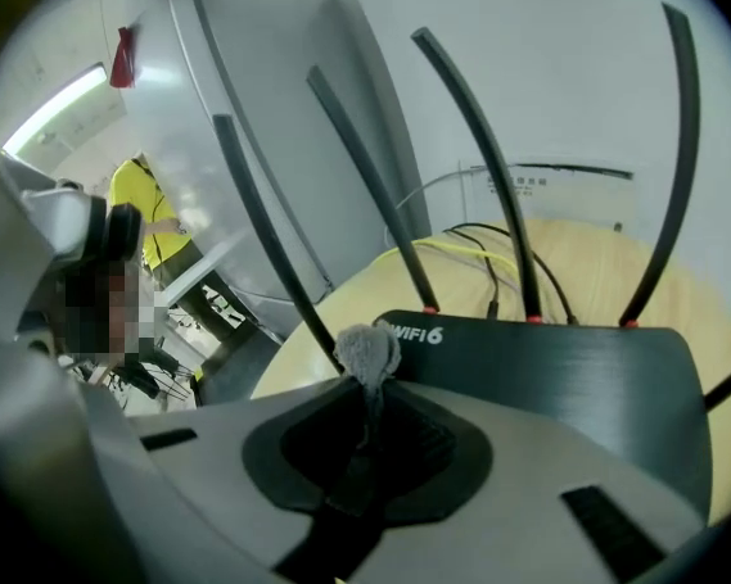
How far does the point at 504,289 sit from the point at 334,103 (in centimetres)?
22.5

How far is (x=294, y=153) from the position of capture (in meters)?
0.273

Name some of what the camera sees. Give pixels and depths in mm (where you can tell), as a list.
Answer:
- flat black four-antenna router (569,376)
- small grey fabric cloth (368,352): 108 mm

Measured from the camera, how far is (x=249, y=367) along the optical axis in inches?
24.07

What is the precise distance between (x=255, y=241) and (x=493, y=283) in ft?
1.188

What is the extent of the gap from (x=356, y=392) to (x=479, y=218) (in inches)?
16.12

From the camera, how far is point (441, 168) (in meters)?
0.338

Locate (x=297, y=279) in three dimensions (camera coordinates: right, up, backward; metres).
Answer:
(-0.041, 0.007, -0.113)

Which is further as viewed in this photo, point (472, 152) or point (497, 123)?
point (472, 152)

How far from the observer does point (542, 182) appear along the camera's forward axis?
0.220 m

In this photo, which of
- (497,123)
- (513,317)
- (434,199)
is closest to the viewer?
(513,317)

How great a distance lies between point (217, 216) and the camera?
12.10 inches

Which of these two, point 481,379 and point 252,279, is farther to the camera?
point 252,279

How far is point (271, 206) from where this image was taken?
25.8 centimetres

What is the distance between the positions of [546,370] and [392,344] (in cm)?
9.2

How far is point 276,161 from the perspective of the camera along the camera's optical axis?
249mm

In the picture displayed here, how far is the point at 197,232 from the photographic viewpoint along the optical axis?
435 millimetres

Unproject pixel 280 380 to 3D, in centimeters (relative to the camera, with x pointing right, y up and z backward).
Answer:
(-9.9, -10.4, -20.8)
